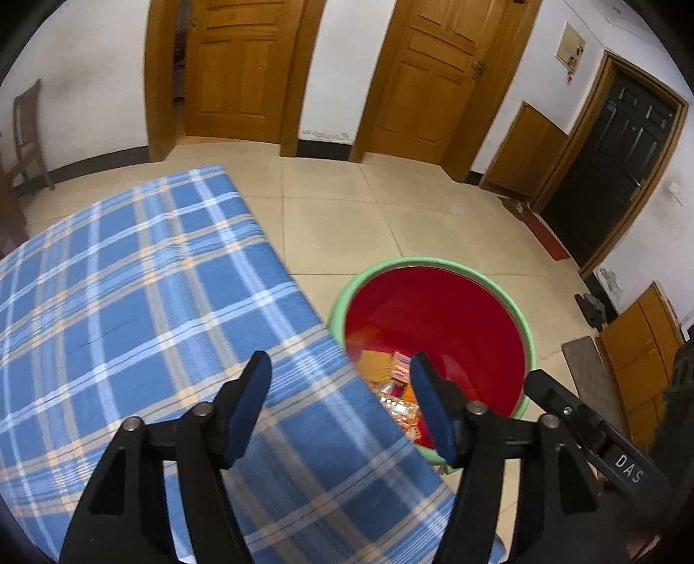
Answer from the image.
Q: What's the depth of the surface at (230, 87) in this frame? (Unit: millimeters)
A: 1265 millimeters, roughly.
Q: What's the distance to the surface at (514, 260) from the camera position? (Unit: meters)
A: Somewhere near 1.377 meters.
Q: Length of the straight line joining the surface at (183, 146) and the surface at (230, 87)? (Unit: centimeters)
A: 51.5 centimeters or so.
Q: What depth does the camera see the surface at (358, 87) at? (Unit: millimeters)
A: Around 1215 millimeters.
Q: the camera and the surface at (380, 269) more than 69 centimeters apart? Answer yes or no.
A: No
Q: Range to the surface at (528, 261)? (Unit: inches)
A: Estimated at 56.2 inches.
